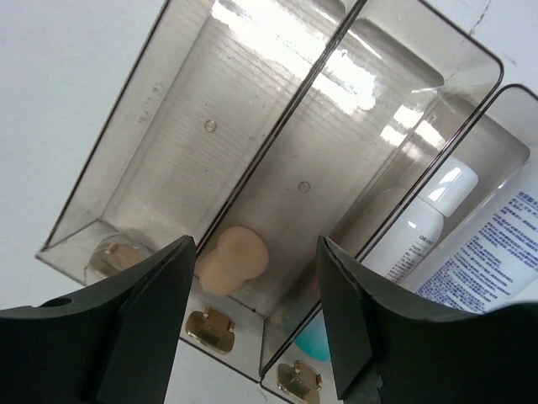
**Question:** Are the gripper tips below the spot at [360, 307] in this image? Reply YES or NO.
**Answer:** NO.

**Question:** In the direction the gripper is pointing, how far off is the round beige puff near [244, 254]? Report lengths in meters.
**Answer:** The round beige puff near [244, 254] is 0.033 m ahead.

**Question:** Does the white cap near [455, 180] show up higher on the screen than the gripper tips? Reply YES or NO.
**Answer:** YES.

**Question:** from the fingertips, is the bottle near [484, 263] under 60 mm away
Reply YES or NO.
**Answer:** NO

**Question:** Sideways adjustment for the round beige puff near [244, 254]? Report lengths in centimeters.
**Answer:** Close to 1.1 cm to the left.

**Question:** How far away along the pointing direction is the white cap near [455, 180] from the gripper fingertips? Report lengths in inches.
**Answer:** 2.1 in along the approach axis.

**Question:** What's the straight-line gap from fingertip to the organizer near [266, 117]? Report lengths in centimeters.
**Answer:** Distance is 11.1 cm.

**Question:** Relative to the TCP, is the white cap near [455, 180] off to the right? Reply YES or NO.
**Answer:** YES

